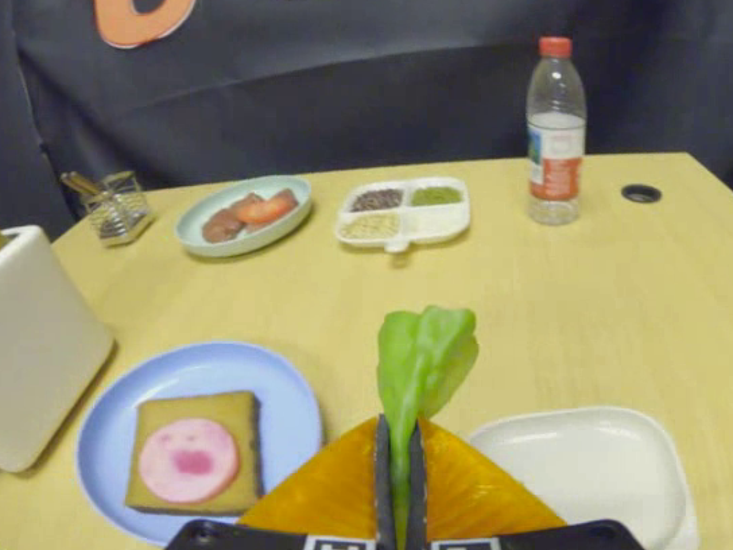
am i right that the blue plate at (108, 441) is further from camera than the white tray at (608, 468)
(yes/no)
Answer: Yes.
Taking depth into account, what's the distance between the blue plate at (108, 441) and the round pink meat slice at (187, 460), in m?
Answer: 0.100 m.
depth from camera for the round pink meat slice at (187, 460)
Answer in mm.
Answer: 240 mm.
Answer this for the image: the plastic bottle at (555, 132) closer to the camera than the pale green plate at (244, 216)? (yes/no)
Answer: Yes.
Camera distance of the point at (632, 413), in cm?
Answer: 22.2 cm.
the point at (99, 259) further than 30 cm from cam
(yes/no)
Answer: Yes.
